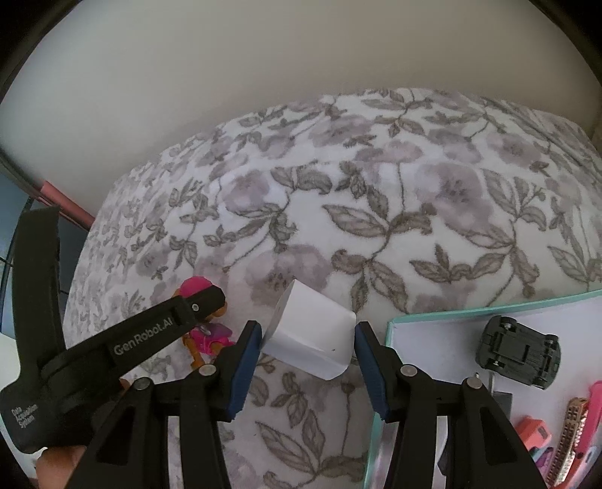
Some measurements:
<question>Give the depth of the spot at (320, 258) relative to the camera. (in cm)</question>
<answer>Around 18.6 centimeters.</answer>
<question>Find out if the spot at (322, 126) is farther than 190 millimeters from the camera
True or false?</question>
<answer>True.</answer>
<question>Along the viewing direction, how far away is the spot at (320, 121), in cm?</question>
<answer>Around 25.7 centimeters.</answer>
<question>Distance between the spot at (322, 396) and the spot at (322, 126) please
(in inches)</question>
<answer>Around 11.3 inches.</answer>
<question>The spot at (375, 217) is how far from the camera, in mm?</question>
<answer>Around 182 millimeters.</answer>
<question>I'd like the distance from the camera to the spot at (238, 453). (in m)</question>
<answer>Around 0.144 meters.</answer>
